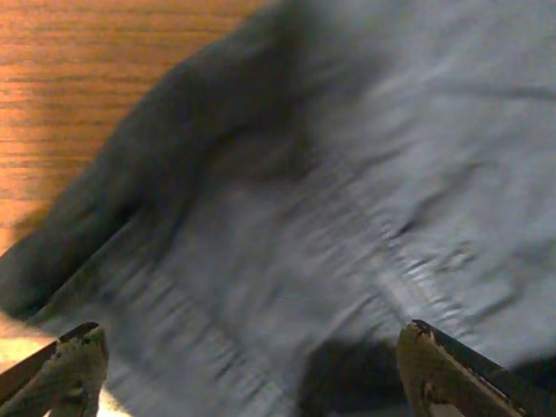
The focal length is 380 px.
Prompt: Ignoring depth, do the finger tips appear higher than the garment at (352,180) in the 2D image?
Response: No.

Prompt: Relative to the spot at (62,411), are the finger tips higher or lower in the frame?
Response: The finger tips are higher in the frame.

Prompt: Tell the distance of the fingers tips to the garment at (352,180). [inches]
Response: The distance from the fingertips to the garment at (352,180) is 3.4 inches.

